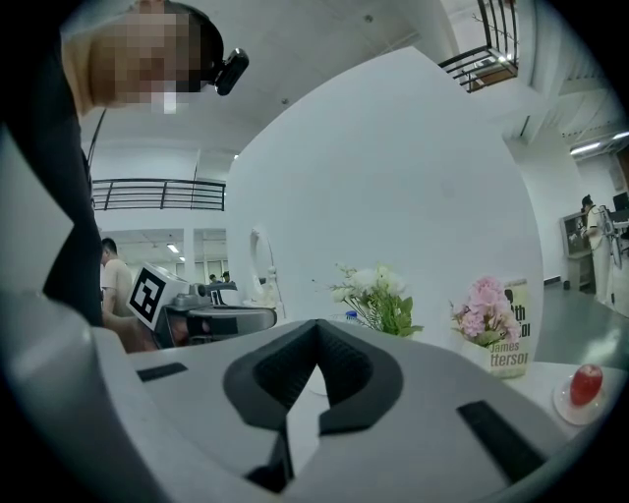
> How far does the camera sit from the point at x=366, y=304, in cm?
26.9 centimeters
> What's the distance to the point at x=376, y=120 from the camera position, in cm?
50.2 centimeters
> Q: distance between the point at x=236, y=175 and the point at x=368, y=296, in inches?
122.0 inches
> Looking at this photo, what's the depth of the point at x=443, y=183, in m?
0.360 meters
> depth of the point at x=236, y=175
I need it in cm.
246.7 centimeters
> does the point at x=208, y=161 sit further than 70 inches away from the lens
yes
